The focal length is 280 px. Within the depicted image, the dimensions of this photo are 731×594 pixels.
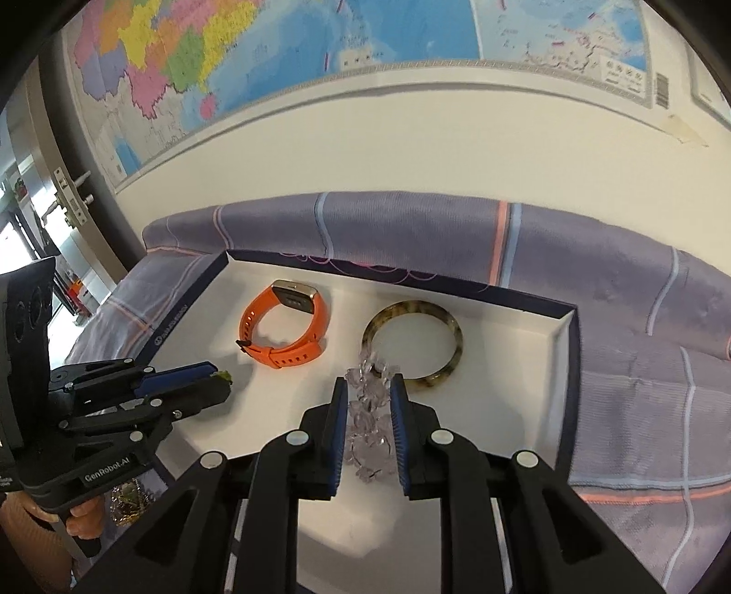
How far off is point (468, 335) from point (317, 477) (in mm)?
129

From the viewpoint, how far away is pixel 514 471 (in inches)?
2.44

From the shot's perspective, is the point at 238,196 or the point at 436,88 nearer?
the point at 436,88

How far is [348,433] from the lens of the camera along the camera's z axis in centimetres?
14.3

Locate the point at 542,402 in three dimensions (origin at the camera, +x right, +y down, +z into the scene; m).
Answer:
(0.098, 0.048, 0.130)

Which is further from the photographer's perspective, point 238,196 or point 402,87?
point 238,196

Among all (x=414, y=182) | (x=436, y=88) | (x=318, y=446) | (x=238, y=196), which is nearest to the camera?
(x=318, y=446)

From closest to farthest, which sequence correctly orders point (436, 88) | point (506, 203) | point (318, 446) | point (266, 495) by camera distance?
1. point (266, 495)
2. point (318, 446)
3. point (436, 88)
4. point (506, 203)

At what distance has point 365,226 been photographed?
0.239 metres

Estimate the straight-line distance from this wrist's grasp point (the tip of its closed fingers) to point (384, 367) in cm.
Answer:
3.3

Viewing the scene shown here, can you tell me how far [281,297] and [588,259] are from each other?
9.59 inches

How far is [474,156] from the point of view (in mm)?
177

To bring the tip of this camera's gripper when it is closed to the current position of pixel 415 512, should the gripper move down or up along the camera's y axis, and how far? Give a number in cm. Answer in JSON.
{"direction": "down", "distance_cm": 5.9}

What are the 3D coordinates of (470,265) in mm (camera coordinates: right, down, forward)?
(86, -43, 221)

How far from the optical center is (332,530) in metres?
0.111

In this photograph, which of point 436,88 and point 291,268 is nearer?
point 436,88

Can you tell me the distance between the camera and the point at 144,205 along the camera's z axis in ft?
1.360

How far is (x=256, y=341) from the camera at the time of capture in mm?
199

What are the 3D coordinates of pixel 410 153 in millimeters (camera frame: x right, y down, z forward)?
(34, -131, 197)

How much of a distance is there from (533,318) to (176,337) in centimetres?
28.2

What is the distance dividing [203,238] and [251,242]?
11.0cm

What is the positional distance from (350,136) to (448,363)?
19.6cm

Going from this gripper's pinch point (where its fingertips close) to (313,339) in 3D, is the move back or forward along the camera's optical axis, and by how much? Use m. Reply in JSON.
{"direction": "forward", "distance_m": 0.047}

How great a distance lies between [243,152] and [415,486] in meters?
0.329

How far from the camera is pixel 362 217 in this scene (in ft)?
0.775

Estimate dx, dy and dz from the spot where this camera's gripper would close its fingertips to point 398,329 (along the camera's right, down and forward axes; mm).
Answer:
(19, -28, 52)

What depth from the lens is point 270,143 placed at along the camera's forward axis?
0.759 feet
